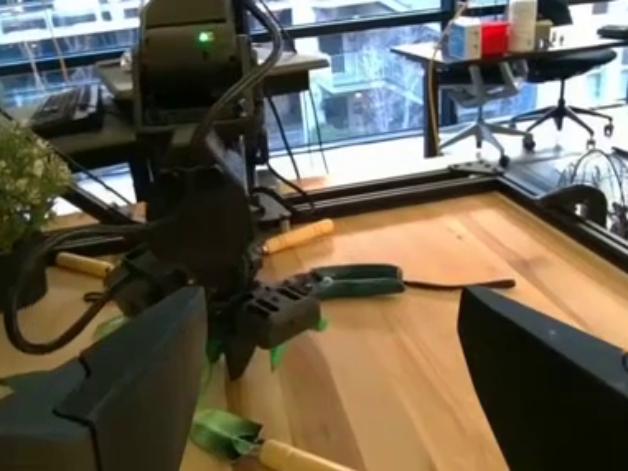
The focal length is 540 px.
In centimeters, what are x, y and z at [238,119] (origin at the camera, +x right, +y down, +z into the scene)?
(-4.7, -7.2, 32.8)

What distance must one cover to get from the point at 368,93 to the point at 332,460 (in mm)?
3621

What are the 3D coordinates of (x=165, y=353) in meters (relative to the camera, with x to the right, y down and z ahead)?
(-0.022, 0.017, 0.078)

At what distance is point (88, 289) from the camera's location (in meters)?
0.616

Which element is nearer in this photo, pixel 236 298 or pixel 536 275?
pixel 236 298

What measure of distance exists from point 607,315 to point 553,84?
12.423 ft

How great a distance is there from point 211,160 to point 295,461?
20.5cm

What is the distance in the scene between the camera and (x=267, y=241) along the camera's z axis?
666 mm

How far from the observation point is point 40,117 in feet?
3.623

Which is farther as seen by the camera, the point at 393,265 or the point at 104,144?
the point at 104,144

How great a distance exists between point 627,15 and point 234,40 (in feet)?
15.044

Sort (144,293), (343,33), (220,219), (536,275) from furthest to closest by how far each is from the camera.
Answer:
(343,33) → (536,275) → (144,293) → (220,219)

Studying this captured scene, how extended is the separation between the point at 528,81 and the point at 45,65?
3.144 metres

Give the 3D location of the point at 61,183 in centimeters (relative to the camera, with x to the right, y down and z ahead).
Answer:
(-26.9, -5.5, 55.5)

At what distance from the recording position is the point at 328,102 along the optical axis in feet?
12.325

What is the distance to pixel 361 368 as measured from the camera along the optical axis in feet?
1.487

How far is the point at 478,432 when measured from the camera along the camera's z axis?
1.250ft

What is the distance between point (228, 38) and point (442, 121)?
11.271 feet

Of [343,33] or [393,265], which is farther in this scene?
[343,33]

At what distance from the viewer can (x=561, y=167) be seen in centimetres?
324.3

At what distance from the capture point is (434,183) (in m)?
0.780

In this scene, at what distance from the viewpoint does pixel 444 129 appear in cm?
363.4

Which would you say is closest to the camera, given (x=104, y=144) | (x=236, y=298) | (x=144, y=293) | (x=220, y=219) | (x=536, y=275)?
(x=220, y=219)
